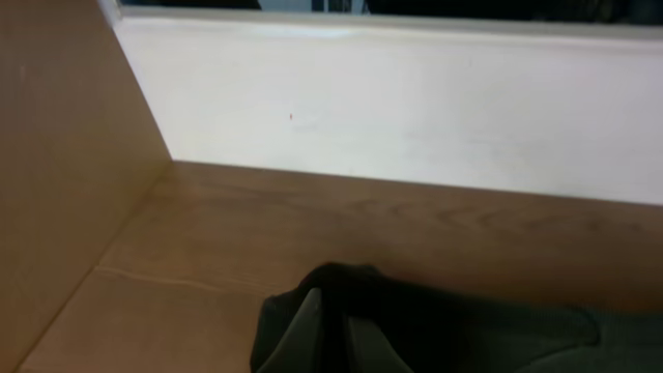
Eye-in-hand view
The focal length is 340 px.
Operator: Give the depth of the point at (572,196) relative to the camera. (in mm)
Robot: 810 millimetres
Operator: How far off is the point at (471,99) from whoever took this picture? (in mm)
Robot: 667 millimetres
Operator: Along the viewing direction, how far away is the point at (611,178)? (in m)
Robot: 0.758 metres
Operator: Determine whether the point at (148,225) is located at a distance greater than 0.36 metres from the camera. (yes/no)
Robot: yes
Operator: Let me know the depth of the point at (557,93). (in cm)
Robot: 63.5 centimetres
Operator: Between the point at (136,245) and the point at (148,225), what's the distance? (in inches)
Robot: 2.1 inches
